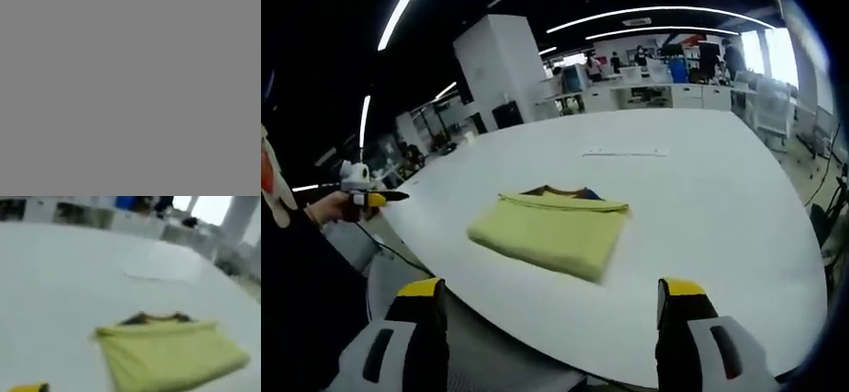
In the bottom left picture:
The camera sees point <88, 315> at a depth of 44.6 centimetres.
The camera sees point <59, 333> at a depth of 37.2 centimetres.
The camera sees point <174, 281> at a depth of 76.9 centimetres.
